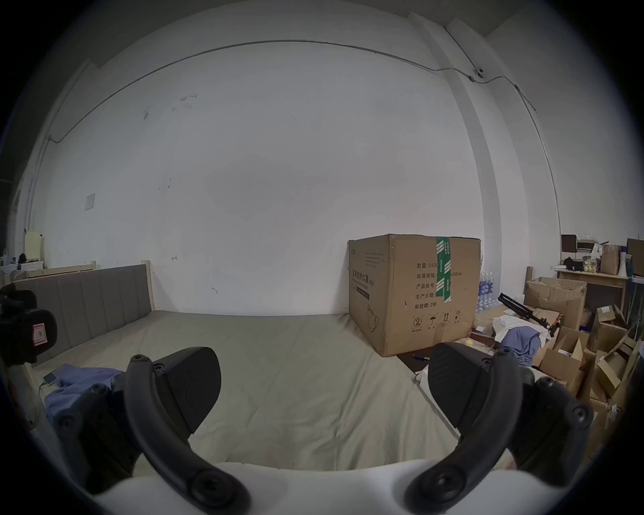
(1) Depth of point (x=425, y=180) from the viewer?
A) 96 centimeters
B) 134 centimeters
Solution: B
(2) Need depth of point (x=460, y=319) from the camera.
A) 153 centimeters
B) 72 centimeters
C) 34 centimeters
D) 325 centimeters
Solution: B
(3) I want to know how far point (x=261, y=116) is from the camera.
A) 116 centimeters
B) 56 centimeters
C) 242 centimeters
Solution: A
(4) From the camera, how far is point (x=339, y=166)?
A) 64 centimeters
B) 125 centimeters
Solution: B
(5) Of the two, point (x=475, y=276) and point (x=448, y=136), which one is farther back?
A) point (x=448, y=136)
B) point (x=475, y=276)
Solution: A
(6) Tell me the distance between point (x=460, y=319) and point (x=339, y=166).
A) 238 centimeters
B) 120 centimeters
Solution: B
